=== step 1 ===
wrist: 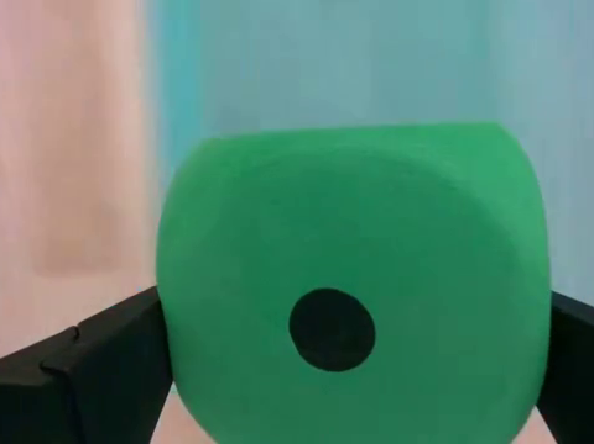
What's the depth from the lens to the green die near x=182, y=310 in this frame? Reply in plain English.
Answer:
About 8.5 cm from the camera.
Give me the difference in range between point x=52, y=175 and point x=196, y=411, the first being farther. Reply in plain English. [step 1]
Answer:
Approximately 13.1 cm.
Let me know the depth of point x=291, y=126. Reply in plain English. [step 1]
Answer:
22.8 cm.
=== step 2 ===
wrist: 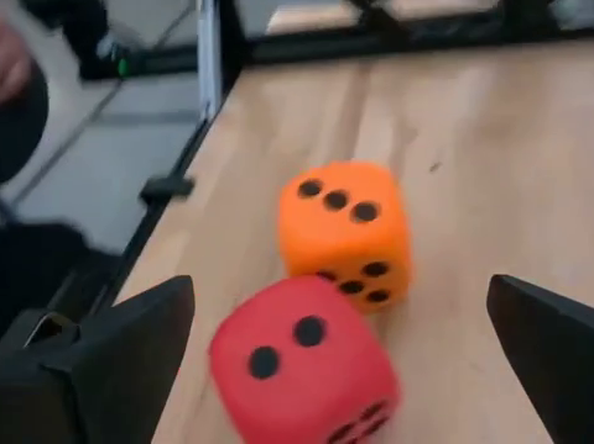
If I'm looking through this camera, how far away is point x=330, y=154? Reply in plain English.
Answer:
It's 40.0 cm away.
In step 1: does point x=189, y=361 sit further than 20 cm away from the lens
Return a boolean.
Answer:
false
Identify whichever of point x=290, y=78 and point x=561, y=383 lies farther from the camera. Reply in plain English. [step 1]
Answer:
Point x=290, y=78 is further.
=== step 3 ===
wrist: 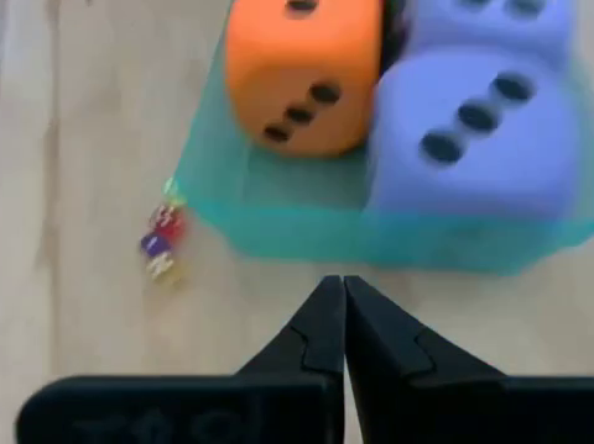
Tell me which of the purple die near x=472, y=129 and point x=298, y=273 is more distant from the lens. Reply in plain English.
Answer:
Probably point x=298, y=273.
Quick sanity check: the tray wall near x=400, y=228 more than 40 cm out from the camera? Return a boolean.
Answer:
false
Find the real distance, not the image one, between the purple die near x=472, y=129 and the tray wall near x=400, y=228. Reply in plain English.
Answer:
Roughly 5.0 cm.
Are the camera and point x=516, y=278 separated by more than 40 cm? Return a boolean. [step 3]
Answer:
false
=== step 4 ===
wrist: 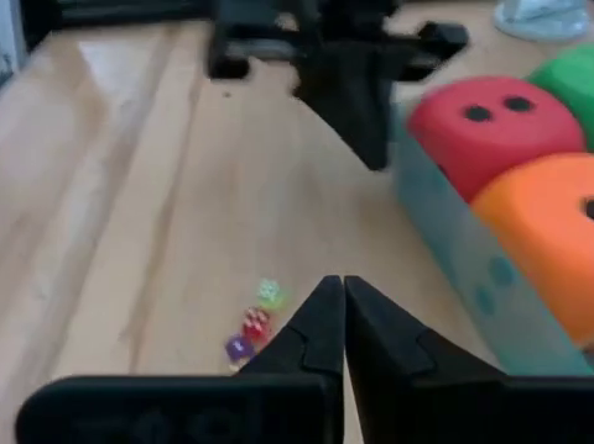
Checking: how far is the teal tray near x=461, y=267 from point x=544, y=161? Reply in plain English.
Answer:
7.0 cm
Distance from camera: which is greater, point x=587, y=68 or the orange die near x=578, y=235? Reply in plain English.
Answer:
That would be point x=587, y=68.
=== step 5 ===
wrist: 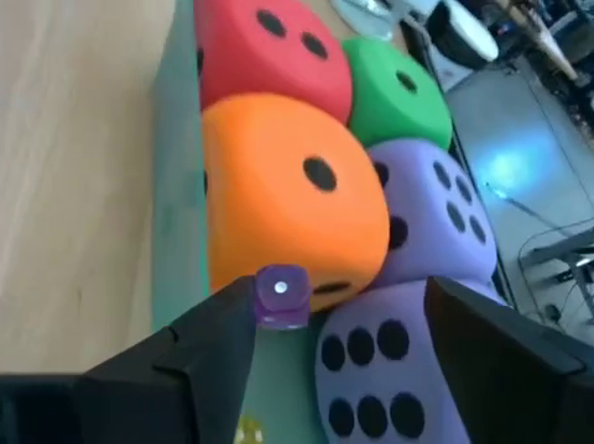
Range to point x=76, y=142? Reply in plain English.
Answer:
Maybe 19.7 cm.
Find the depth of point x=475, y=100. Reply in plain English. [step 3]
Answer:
I'd say 17.1 cm.
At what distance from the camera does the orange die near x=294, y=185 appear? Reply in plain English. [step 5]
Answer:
The camera is 15.3 cm from the orange die near x=294, y=185.
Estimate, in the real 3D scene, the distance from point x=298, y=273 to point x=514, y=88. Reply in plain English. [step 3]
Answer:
The distance is about 13.6 cm.
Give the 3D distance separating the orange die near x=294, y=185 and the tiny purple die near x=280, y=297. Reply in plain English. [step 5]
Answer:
It comes to 6.0 cm.
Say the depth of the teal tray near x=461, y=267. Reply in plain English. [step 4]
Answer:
The teal tray near x=461, y=267 sits about 23.0 cm away.
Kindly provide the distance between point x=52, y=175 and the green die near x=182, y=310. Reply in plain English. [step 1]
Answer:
17.9 cm or so.
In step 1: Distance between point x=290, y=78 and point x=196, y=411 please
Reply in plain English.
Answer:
They're about 18.7 cm apart.
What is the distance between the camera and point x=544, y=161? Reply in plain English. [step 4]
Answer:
Somewhere near 20.3 cm.
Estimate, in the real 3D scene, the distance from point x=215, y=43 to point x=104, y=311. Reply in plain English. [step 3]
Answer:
Roughly 22.0 cm.
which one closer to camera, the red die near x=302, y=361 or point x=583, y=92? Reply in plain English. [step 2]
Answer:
The red die near x=302, y=361, by the look of it.
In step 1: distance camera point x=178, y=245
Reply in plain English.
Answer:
Roughly 8.3 cm from the viewpoint.
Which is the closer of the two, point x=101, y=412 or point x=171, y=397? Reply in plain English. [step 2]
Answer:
That's point x=101, y=412.
